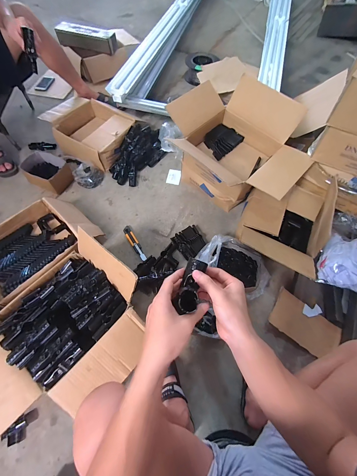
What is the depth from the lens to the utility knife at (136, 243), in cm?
93.0
